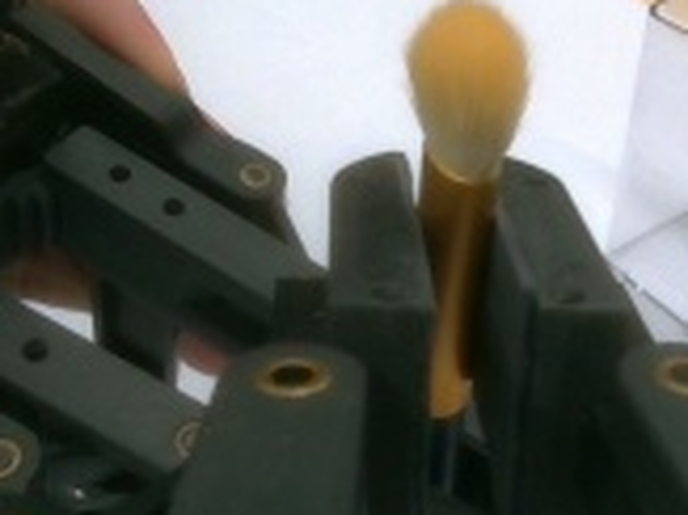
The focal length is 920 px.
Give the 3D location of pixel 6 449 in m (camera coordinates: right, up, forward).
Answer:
(-0.034, -0.019, 0.094)

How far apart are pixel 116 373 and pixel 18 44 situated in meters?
0.056

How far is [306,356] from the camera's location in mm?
84

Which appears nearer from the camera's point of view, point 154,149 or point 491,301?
point 491,301

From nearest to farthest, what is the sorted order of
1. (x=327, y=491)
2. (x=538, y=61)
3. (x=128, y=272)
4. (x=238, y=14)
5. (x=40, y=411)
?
(x=327, y=491) < (x=40, y=411) < (x=128, y=272) < (x=538, y=61) < (x=238, y=14)

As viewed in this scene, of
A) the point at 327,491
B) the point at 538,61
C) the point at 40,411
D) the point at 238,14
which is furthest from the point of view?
the point at 238,14

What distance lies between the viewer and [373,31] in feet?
1.469

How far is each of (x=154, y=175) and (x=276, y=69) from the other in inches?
12.19

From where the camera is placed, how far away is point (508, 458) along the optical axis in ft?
0.307

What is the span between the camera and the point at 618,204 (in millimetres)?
310

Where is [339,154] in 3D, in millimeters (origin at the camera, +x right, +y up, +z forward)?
(-2, 43, 377)

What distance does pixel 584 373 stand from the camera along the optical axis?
0.089m

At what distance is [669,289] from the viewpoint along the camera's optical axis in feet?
1.006

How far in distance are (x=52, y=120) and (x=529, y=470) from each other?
7.9cm

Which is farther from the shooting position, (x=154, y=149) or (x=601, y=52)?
(x=601, y=52)

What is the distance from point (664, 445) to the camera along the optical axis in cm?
7.3

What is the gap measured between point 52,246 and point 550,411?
0.076 metres

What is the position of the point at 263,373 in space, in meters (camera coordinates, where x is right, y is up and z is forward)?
(-0.007, -0.010, 0.082)

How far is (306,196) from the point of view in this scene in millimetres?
358

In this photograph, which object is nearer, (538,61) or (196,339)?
(196,339)

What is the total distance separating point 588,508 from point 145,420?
0.045 metres

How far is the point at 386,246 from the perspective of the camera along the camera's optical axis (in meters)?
0.093

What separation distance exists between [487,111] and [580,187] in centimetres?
27.7
